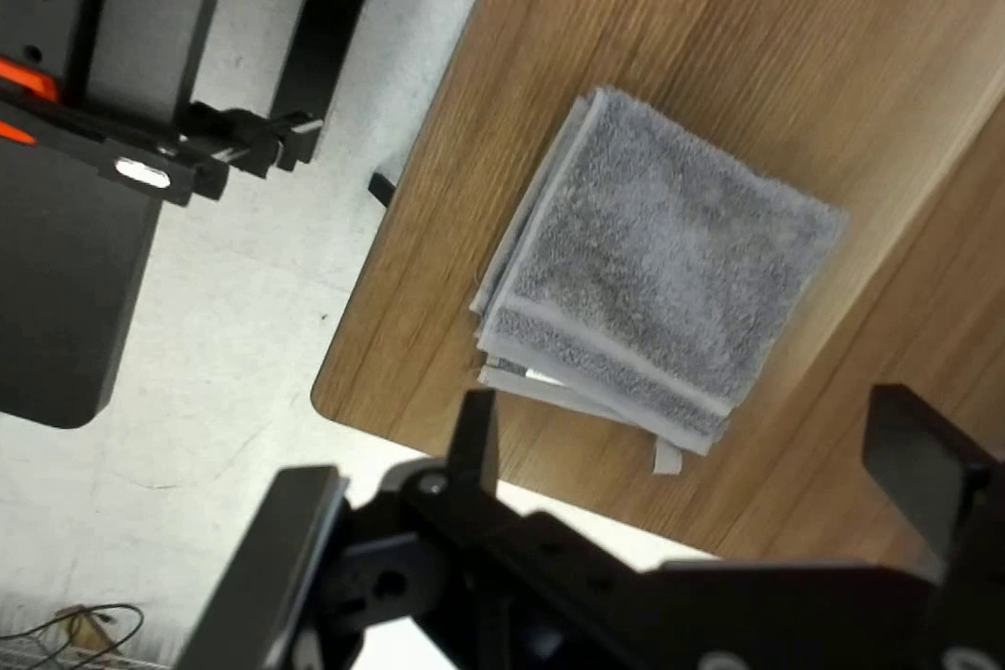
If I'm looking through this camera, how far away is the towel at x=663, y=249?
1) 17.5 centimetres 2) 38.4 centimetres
2) 38.4 centimetres
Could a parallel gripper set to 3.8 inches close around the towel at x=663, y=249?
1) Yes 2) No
2) No
